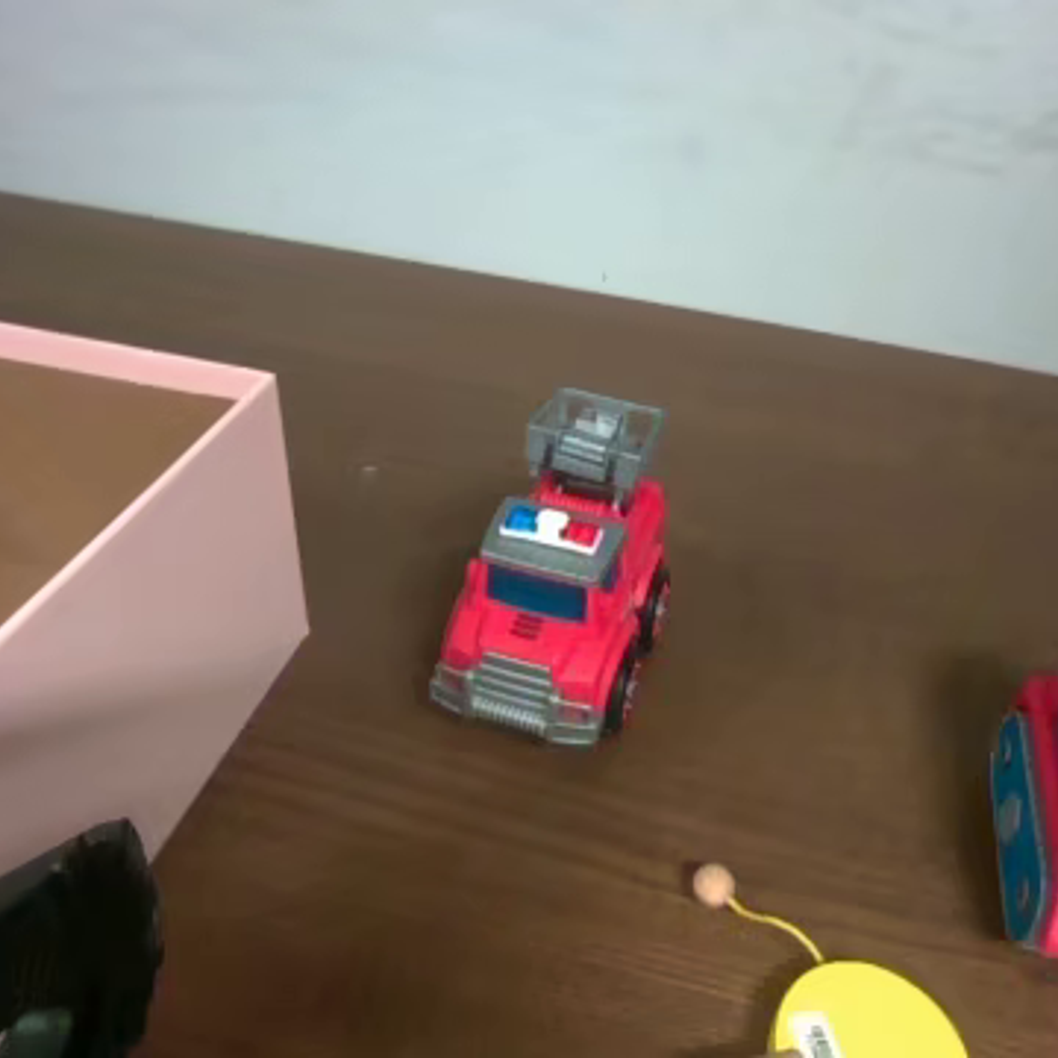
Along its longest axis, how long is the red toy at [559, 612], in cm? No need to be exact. 11
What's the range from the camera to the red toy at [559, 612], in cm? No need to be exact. 29
